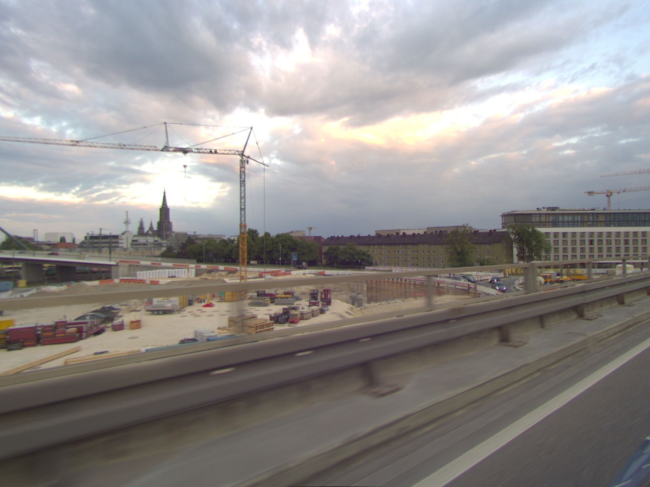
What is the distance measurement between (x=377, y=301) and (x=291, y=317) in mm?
30995

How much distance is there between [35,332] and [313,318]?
29.9 m

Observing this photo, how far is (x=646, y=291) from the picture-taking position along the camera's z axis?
31.9 ft

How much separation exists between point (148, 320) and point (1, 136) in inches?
2280

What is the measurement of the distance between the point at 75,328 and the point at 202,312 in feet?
50.2

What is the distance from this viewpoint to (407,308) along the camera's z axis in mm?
66471

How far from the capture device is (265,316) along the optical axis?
52156mm

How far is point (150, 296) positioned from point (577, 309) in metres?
63.4

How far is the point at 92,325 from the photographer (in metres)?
48.1

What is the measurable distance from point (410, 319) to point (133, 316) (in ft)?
117

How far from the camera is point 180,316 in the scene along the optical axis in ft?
175

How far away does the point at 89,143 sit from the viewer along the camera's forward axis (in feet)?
265

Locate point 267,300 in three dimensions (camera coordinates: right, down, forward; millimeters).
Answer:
(-8800, 8372, 61922)

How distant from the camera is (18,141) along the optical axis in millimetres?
80603

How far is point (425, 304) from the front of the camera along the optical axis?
70.7 meters

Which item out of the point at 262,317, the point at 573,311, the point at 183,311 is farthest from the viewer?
the point at 183,311

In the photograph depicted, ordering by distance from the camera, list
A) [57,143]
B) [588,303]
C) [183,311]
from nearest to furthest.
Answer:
[588,303] < [183,311] < [57,143]

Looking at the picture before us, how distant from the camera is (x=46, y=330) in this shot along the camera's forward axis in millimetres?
43886

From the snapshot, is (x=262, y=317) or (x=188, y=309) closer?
(x=262, y=317)

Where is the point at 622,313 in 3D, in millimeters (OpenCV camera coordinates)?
(5458, 1226, 7254)

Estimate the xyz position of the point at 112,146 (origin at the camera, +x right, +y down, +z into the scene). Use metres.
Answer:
(-41.99, -18.47, 80.73)

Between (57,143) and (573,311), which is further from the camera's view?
(57,143)

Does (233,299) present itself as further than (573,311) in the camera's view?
Yes
